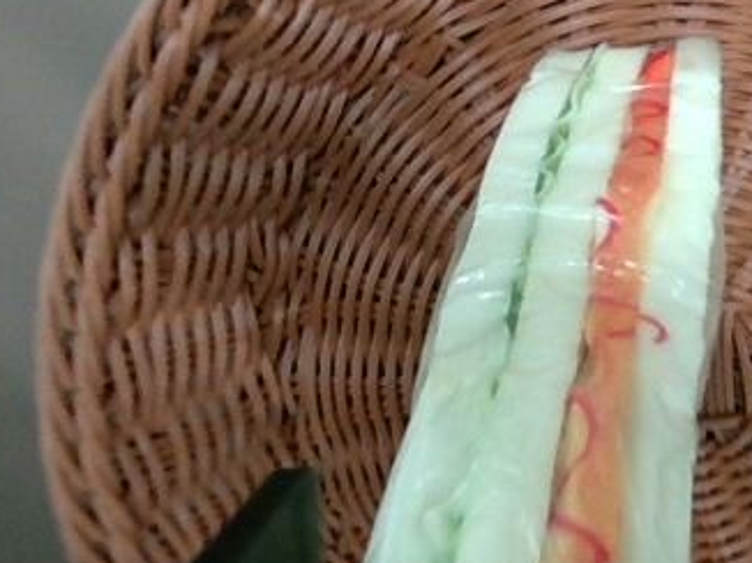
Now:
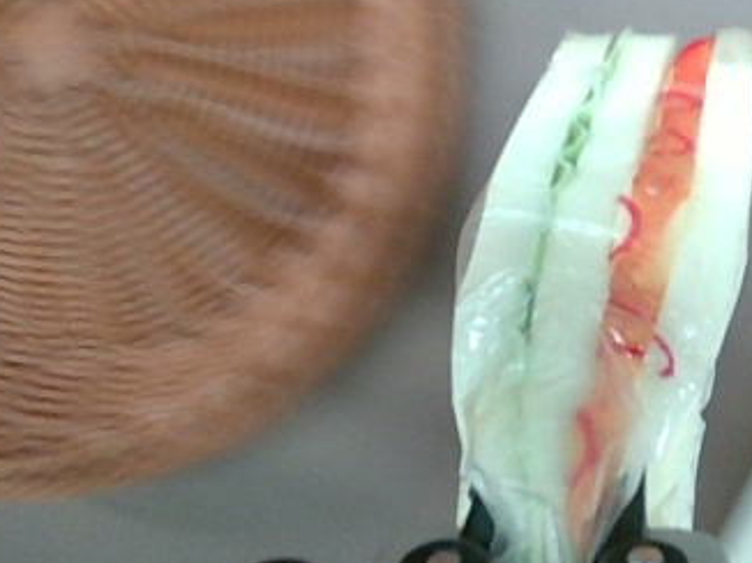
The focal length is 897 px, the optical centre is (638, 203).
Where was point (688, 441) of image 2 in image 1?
moved
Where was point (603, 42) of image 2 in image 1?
moved
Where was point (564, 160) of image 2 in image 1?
moved
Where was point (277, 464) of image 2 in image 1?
out of view
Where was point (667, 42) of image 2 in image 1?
moved
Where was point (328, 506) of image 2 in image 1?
out of view
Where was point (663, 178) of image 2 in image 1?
moved
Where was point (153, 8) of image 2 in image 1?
out of view
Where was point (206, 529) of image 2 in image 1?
out of view
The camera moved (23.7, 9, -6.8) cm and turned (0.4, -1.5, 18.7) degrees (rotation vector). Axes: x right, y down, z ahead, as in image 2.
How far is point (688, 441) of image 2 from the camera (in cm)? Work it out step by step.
Same point in image 1: it moved, so can't triangulate
Depth by eye ≈ 14.6 cm
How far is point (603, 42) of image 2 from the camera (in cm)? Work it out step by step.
Same point in image 1: it moved, so can't triangulate
Depth by eye ≈ 20.1 cm
